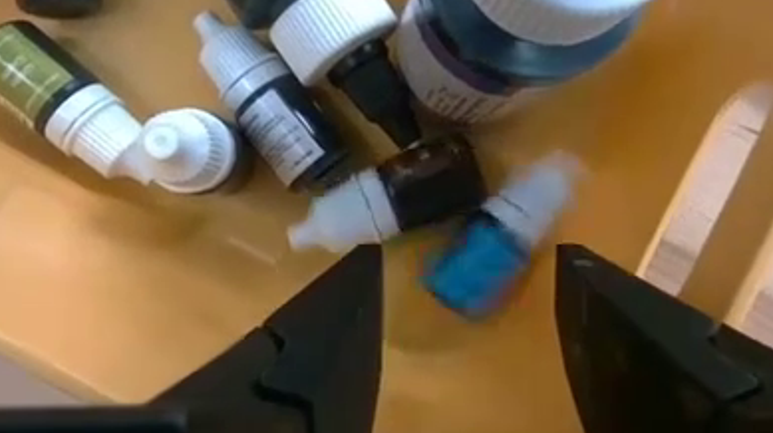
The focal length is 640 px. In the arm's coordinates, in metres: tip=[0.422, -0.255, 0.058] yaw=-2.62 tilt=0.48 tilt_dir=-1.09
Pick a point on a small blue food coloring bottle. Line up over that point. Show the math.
Small blue food coloring bottle: at (483, 255)
Going straight down, the gripper lands at: (453, 258)
Gap right in the picture ≈ 0.007 m
Gap up in the picture ≈ 0.000 m
Picture right, in the arm's axes = (cos(yaw), sin(yaw)) = (cos(-2.62), sin(-2.62)) = (-0.867, -0.498)
Picture up, in the arm's axes = (-sin(yaw), cos(yaw)) = (0.498, -0.867)
Move = gap right × picture right + gap up × picture up = 0.007 × (-0.867, -0.498) + 0.000 × (0.498, -0.867) = (-0.006, -0.003) m
Target = tip + move = (0.422, -0.255) + (-0.006, -0.003) = (0.416, -0.258) m
Length of the move = √((-0.006)² + (-0.003)²) = 0.007 m
Lined up to begin with (within 0.02 m)? 0.007 < 0.02, so yes
